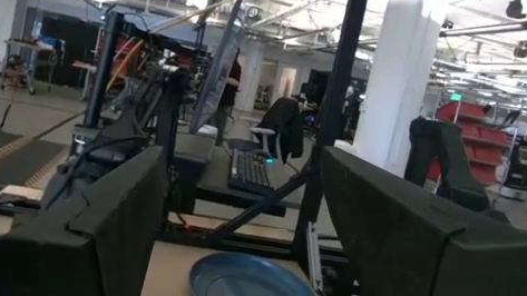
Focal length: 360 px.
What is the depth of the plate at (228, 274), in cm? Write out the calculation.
True span: about 22.3 cm
Edges: (189, 274), (294, 274)
Span in pixels = 294 - 189 = 105 px
Depth = focal length * true span / span in pixels = 360 * 22.3 / 105 = 76.5 cm
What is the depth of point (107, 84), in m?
1.273
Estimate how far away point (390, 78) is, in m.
4.008
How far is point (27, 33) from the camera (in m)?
5.585
